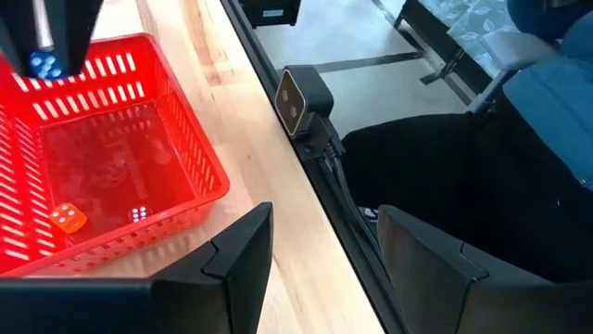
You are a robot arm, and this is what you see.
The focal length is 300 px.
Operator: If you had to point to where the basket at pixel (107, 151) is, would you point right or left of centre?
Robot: left
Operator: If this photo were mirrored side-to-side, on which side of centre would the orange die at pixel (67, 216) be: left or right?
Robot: right
